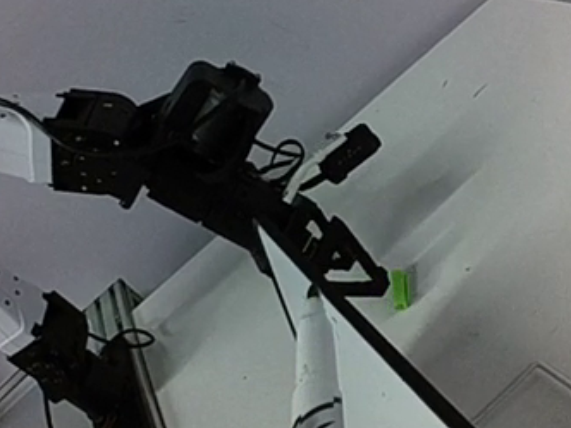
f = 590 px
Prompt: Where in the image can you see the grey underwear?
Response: No grey underwear visible

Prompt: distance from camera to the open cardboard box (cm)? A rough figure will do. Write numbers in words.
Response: Open cardboard box not visible

Prompt: Looking at this photo, would you say pixel (554,382) is nearer to the camera than the white marker? Return a boolean.
Response: False

Prompt: Which is nearer to the camera, would you say: pixel (78,160) or pixel (64,325)?
Response: Pixel (78,160)

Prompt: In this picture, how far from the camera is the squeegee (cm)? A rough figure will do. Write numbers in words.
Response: Squeegee not visible

Prompt: Where in the image can you see the green cap?
Response: (399,287)

